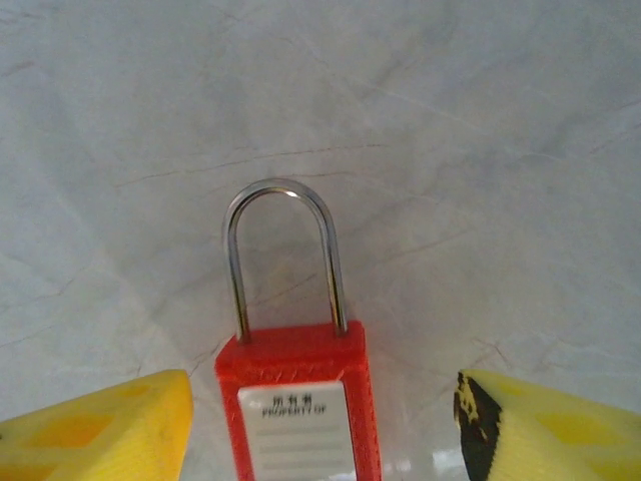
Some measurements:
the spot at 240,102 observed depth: 11 cm
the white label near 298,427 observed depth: 10 cm
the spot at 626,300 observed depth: 11 cm
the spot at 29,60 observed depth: 11 cm
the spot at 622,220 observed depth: 10 cm
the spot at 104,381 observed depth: 13 cm
